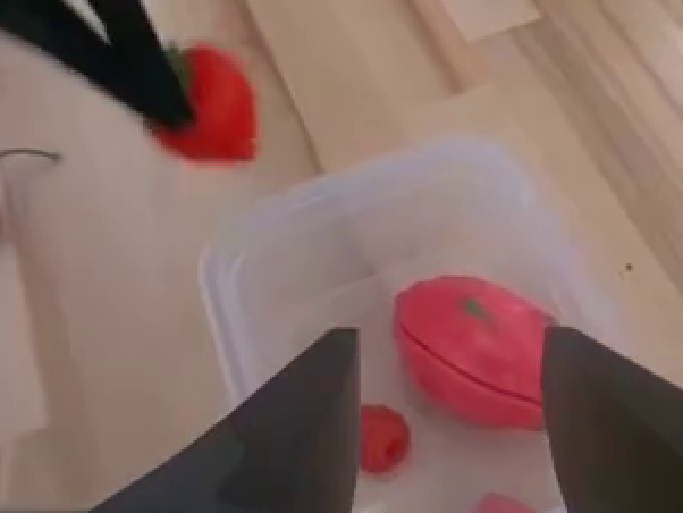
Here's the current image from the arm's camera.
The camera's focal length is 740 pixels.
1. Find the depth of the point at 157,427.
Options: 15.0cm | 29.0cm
29.0cm
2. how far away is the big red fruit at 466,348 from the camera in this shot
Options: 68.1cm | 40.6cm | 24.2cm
24.2cm
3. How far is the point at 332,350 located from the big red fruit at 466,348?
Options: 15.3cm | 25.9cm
15.3cm
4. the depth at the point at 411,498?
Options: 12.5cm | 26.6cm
26.6cm
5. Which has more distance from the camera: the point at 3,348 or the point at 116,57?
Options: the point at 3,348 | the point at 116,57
the point at 3,348
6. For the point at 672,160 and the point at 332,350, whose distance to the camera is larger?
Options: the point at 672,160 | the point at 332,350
the point at 672,160
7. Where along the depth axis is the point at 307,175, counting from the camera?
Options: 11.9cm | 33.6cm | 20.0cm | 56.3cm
33.6cm
